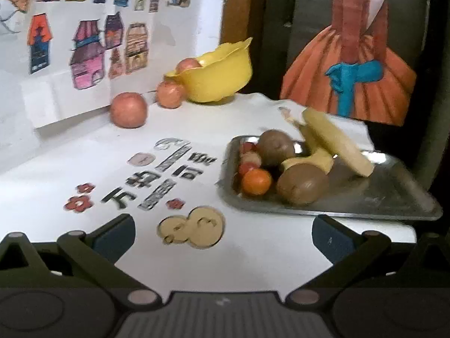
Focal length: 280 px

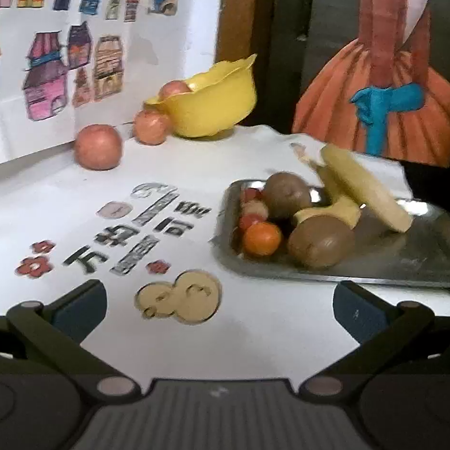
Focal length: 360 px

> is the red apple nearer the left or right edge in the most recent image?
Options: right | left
left
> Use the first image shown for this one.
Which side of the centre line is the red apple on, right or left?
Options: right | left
left
